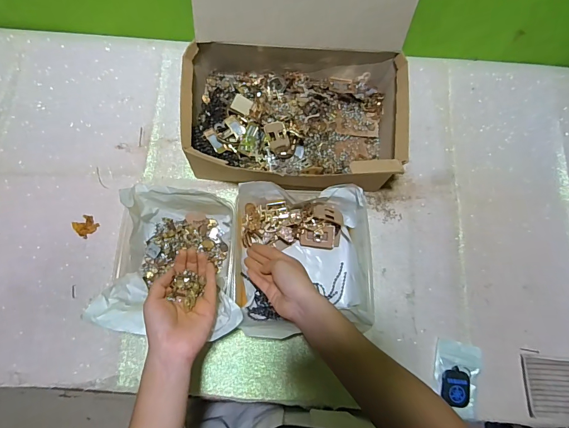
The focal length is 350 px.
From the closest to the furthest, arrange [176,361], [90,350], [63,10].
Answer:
[176,361] < [90,350] < [63,10]

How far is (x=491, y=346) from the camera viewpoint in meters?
0.549

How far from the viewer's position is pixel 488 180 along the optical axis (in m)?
0.610

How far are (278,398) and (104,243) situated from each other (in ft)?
1.178

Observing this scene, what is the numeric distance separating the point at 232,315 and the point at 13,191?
1.430 ft

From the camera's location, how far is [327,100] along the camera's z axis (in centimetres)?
60.3

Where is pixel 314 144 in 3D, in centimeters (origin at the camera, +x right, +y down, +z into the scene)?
(4.9, -11.6, 58.4)

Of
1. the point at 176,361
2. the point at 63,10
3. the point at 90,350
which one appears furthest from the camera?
the point at 63,10

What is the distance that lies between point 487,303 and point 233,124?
19.07 inches

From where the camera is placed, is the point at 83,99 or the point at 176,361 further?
the point at 83,99

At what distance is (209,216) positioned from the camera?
560 millimetres

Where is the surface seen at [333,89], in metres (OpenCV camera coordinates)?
(0.085, -0.219, 0.613)

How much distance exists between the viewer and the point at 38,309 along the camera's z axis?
0.519 metres

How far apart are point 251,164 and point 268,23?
210mm

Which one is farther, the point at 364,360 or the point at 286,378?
the point at 286,378

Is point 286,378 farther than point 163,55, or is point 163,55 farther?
point 163,55

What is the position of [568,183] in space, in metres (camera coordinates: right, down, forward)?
(0.468, -0.051, 0.604)

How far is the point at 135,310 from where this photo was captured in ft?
1.457

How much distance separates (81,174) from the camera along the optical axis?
0.570 m

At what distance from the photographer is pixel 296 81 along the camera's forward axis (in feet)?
2.001

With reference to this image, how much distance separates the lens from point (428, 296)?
563 millimetres

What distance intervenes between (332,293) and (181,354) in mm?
256

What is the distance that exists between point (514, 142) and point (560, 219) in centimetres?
14.7
